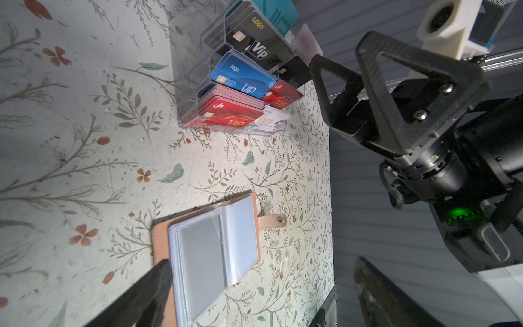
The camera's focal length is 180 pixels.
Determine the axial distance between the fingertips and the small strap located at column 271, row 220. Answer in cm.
Roughly 17.2 cm.
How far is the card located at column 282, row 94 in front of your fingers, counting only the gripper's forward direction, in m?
Roughly 0.209 m ahead of the tips.
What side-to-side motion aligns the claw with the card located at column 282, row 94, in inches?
1.3 in to the right.
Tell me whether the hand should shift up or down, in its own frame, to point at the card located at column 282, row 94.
The gripper should go up.
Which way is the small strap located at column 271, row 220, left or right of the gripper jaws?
It's right for the small strap located at column 271, row 220.
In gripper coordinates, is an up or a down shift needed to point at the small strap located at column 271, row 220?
The gripper should go down.
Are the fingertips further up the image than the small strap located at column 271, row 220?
No.
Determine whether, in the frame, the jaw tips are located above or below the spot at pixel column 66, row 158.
The jaw tips appear below the spot at pixel column 66, row 158 in the frame.
